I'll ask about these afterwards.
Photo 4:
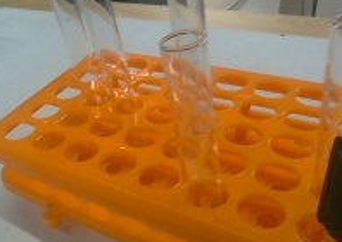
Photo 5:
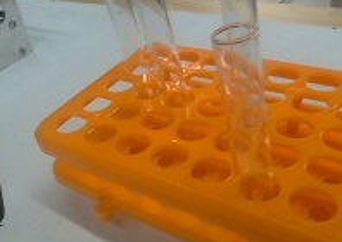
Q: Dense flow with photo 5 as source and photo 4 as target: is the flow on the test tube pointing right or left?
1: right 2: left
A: 2
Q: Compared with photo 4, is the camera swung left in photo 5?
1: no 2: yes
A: 2
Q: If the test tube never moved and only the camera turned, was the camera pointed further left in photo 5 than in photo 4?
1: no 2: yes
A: 2
